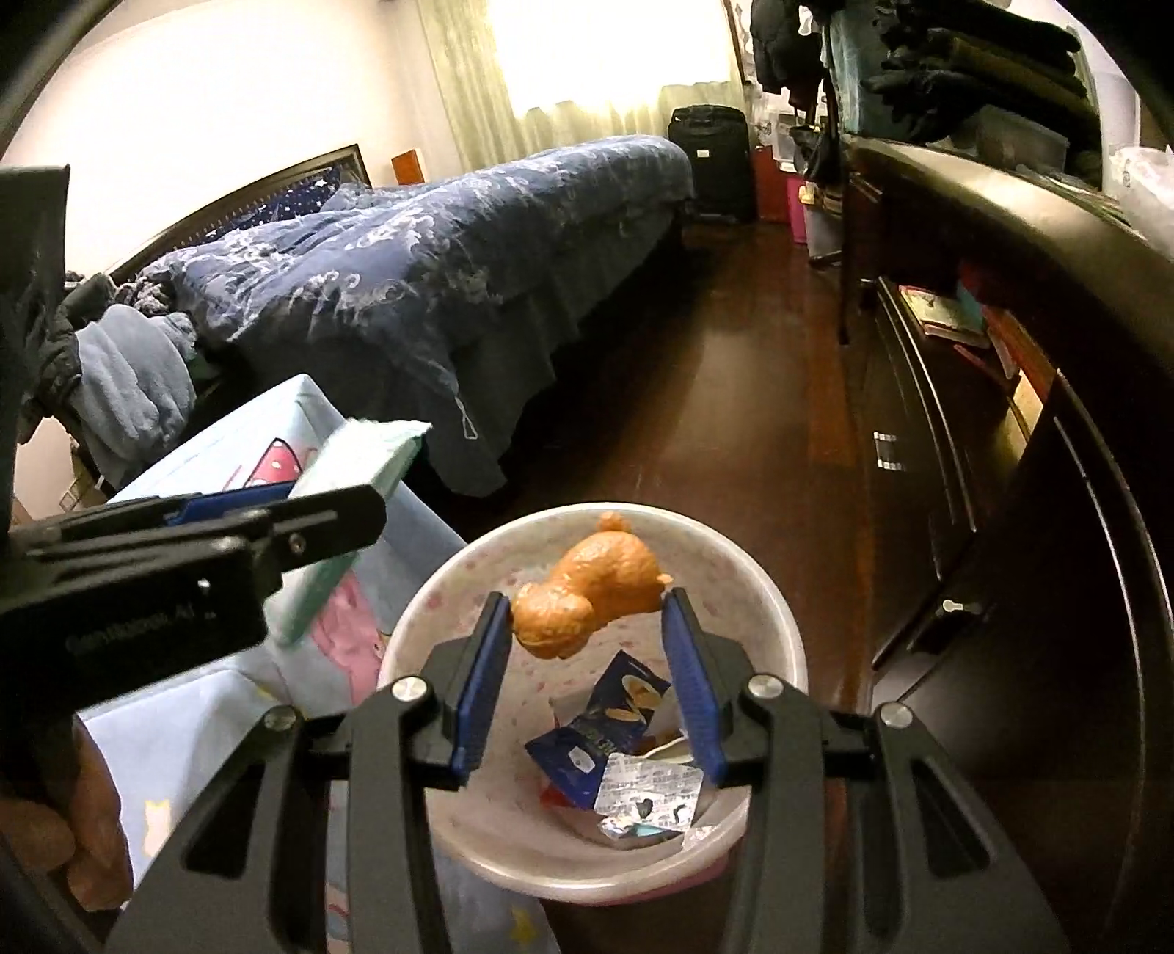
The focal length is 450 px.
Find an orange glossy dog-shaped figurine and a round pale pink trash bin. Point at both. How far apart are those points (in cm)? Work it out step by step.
Orange glossy dog-shaped figurine: at (609, 577), depth ≈ 11.3 cm
Round pale pink trash bin: at (495, 826), depth ≈ 21.0 cm
Difference across the image ≈ 18.9 cm
Depth difference = 21.0 − 11.3 = 9.7 cm
Straight-line distance = √(difference across the image² + depth difference²) = √(18.9² + 9.7²) = 21.2 cm
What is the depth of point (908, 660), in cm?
31.7
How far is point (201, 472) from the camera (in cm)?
27.4
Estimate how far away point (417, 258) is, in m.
0.507
